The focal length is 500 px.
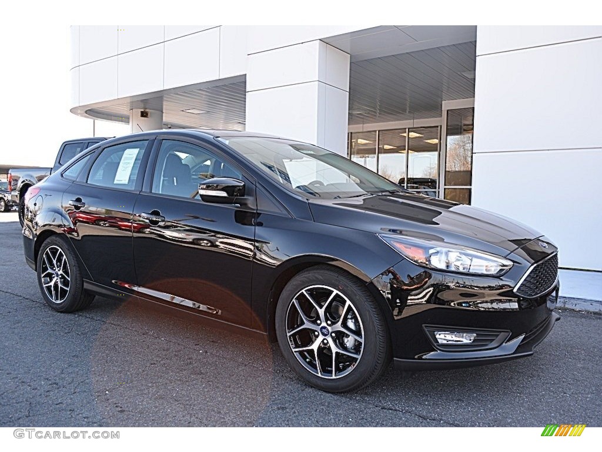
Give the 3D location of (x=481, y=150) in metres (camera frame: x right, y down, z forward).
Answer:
(2.39, -1.00, 6.67)

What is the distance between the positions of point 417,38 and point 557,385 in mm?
6445

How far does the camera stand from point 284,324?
3.08 m

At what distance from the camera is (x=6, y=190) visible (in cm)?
2242

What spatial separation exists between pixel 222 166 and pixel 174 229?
0.55m

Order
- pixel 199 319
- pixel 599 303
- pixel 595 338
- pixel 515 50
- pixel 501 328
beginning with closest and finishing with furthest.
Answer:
pixel 501 328
pixel 199 319
pixel 595 338
pixel 599 303
pixel 515 50

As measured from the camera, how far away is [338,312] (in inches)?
115

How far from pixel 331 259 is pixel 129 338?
1.98 metres

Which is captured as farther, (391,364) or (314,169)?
(314,169)

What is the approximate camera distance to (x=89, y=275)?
4246 mm

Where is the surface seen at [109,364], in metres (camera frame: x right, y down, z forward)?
(-1.29, 0.93, 3.38)

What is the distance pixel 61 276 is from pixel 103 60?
10150 millimetres

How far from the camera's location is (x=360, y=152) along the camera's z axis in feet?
61.9

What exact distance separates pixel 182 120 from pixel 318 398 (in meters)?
16.6

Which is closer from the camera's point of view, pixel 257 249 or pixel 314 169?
pixel 257 249

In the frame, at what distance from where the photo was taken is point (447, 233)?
2.80 metres

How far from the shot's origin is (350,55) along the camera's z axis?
8898 millimetres

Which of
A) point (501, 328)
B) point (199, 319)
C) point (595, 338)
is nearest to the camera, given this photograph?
point (501, 328)

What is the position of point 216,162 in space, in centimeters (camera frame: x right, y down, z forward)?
(-60, -45, 357)

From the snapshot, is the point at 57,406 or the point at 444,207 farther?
the point at 444,207

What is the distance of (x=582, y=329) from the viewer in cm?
439

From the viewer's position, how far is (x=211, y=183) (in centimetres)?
320

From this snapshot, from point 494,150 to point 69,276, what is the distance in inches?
206
